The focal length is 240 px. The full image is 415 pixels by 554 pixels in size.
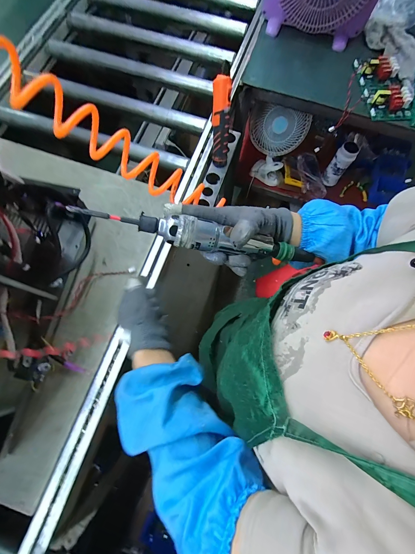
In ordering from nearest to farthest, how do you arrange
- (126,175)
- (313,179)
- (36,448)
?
1. (126,175)
2. (36,448)
3. (313,179)

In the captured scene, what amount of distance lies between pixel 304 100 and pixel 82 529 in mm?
1139

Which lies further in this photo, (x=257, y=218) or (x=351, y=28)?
(x=351, y=28)

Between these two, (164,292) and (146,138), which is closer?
(146,138)

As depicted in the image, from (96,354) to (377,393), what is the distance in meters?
0.496

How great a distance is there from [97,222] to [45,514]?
57.8cm

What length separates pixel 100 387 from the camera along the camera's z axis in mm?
498

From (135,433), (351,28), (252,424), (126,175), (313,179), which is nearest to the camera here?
(252,424)

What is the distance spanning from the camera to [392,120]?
26.41 inches

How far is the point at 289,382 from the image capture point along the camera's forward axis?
20.5 cm

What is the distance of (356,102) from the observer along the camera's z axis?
0.658m

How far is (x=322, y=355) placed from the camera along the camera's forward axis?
203 millimetres

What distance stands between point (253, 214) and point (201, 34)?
3.032ft

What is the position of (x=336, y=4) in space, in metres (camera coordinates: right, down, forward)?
(0.337, -0.708, 0.633)

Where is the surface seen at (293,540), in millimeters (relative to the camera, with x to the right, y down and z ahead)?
(60, 184, 170)

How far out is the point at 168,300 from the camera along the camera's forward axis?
1.234 meters

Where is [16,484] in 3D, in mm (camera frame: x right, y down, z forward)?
(-348, 378, 445)

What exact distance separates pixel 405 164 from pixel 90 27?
1.295 m

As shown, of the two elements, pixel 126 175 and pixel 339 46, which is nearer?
pixel 126 175

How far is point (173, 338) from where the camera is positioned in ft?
3.924

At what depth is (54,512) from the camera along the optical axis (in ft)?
1.438

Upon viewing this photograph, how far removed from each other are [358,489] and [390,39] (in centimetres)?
104.4

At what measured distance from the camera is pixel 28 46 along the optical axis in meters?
0.748
